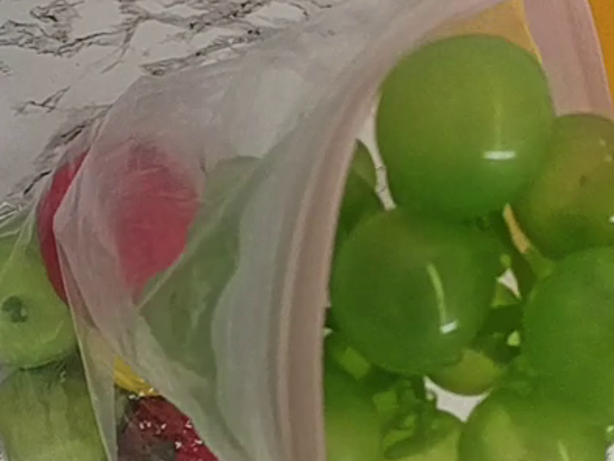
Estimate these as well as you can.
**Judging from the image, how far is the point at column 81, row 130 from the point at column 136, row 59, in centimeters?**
5.8

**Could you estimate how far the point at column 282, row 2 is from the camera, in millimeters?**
361

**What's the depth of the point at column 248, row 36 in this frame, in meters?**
0.347

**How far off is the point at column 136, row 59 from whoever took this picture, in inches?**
12.5

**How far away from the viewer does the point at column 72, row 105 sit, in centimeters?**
30.0

